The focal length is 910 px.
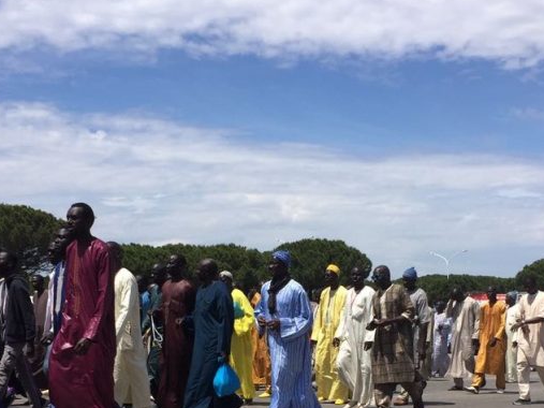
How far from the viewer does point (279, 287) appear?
984 cm

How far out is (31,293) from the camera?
10525 millimetres

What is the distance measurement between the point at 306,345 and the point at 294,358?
0.74 feet

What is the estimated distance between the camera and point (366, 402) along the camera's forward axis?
1178 centimetres

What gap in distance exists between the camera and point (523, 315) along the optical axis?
13168 millimetres

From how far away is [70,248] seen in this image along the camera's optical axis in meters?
7.59

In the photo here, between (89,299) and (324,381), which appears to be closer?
(89,299)

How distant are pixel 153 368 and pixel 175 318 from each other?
41.5 inches

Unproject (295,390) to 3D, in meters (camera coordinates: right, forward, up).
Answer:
(0.25, 9.54, -1.96)

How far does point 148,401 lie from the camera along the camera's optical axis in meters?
9.60

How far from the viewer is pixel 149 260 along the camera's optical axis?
4032cm

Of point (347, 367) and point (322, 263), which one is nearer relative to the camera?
point (347, 367)

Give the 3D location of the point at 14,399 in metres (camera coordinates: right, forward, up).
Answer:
(-3.71, 13.17, -2.82)

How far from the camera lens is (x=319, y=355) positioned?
13.3m

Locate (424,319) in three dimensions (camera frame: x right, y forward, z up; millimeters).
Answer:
(2142, 12677, -1622)

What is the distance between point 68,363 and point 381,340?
15.4ft

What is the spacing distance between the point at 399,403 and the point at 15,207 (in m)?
25.7

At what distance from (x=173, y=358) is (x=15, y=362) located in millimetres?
1772

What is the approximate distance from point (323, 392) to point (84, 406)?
659 cm

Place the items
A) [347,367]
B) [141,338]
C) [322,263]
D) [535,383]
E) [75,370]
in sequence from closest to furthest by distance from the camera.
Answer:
1. [75,370]
2. [141,338]
3. [347,367]
4. [535,383]
5. [322,263]

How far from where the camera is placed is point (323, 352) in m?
13.3

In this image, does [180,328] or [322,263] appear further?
[322,263]

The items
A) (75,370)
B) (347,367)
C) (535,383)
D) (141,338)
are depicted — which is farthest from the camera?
(535,383)
